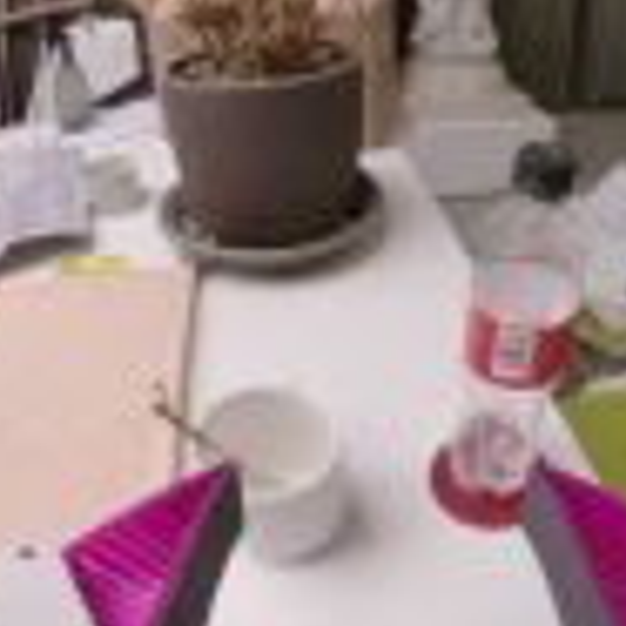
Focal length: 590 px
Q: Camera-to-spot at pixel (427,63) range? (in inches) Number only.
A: 89.5
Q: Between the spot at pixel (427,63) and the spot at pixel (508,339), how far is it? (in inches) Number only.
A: 89.4
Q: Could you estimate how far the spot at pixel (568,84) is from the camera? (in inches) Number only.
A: 120.0
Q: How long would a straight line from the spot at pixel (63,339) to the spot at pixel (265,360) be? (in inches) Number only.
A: 8.3
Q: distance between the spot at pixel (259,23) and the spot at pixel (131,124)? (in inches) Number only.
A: 23.4
